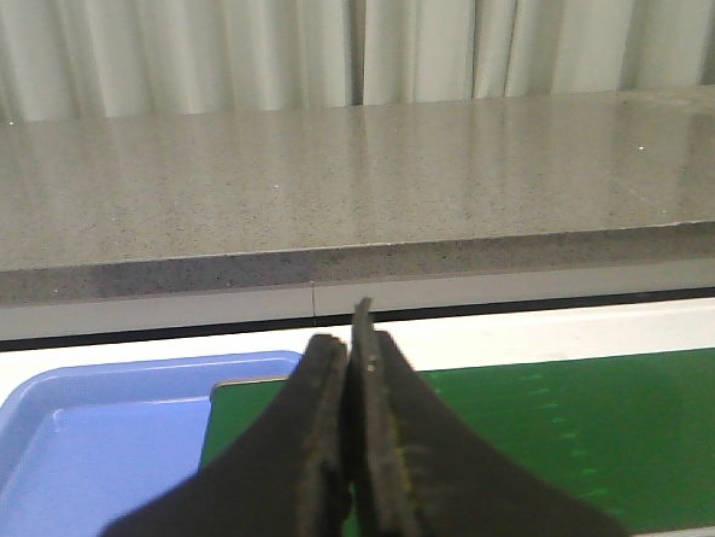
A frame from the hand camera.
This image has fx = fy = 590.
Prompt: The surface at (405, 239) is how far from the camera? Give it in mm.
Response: 612 mm

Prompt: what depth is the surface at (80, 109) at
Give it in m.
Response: 1.160 m

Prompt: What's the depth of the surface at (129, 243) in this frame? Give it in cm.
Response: 62.1 cm

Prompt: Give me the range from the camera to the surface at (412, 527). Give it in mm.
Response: 65 mm

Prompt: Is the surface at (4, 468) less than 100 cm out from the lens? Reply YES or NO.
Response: YES

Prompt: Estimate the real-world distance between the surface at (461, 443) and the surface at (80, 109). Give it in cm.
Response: 126.6 cm

